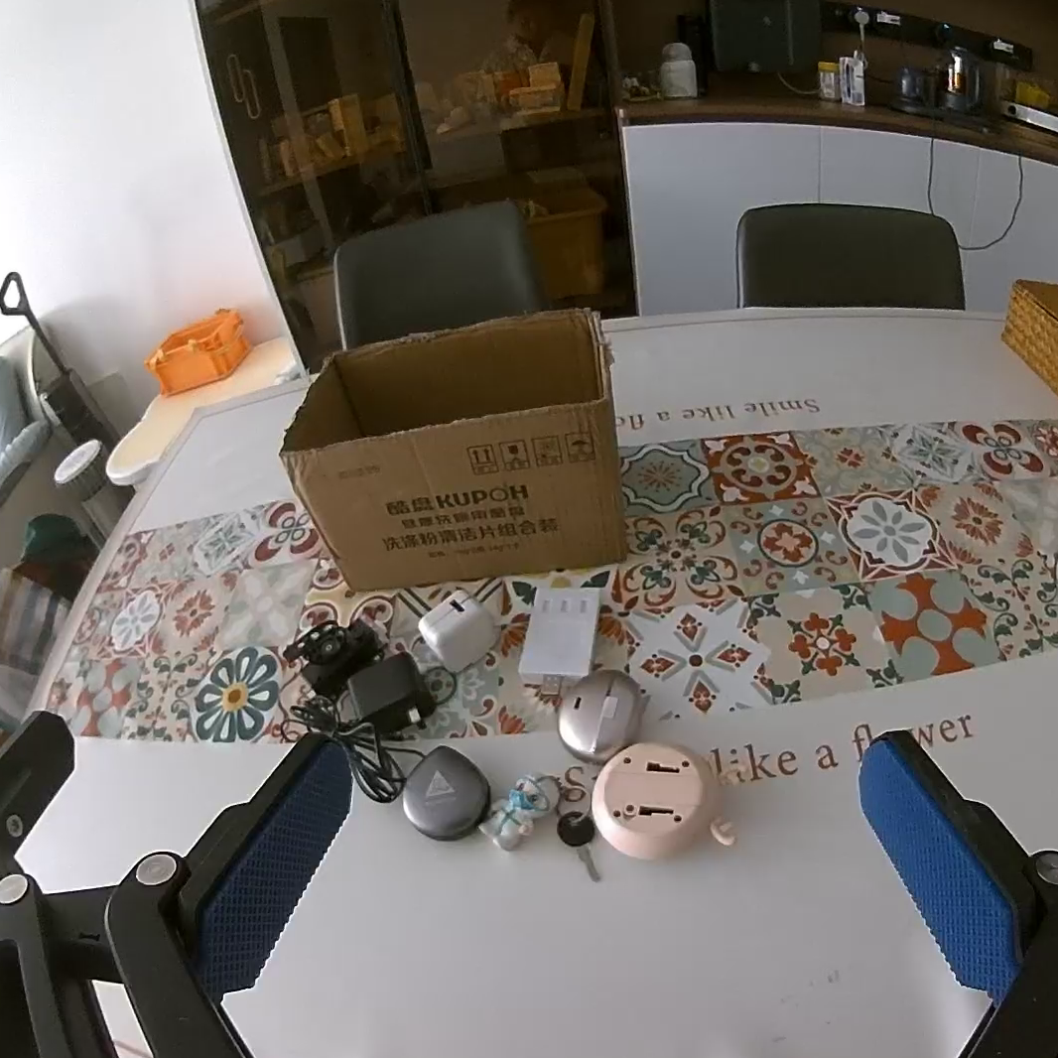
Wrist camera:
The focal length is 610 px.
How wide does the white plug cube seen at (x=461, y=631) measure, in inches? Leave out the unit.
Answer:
2
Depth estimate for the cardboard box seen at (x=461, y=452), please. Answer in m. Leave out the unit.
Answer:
0.38
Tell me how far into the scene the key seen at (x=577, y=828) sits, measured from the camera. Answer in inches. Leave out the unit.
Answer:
13
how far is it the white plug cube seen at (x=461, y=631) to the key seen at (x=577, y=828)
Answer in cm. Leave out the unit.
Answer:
15
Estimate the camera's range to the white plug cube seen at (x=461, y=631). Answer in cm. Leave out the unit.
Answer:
41
